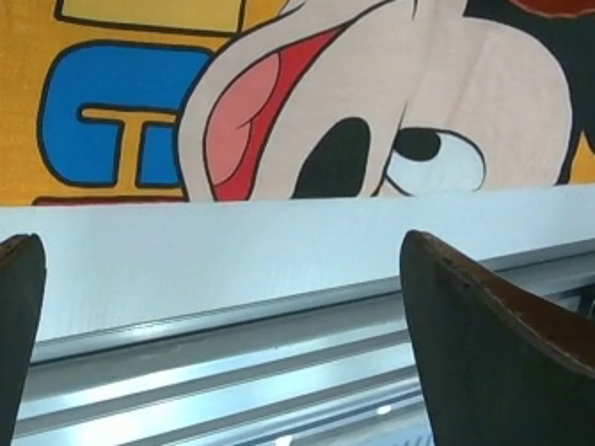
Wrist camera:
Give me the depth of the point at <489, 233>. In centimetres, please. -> 42.8 centimetres
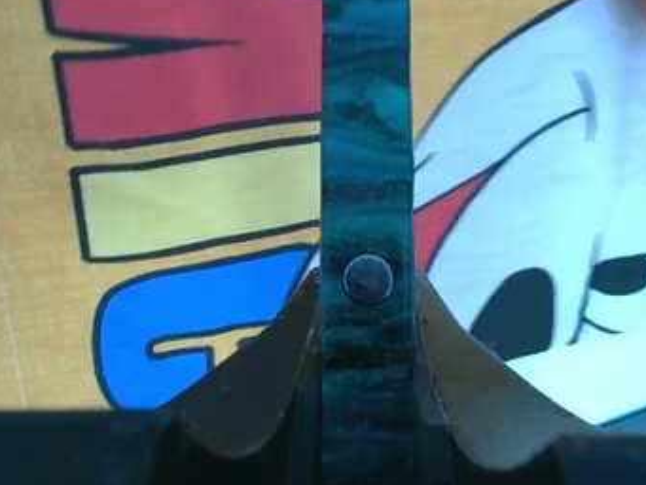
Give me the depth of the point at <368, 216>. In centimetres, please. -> 9.7 centimetres
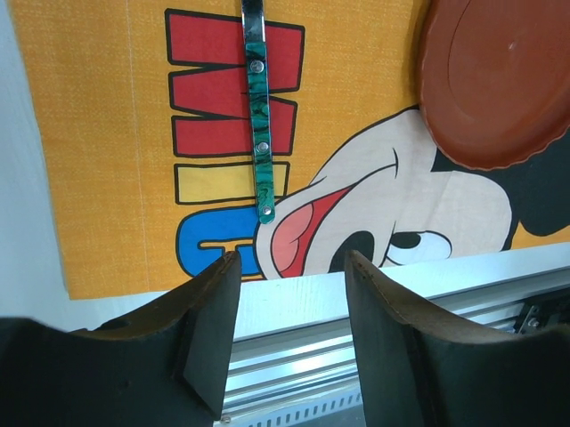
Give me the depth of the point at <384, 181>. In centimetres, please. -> 26.1 centimetres
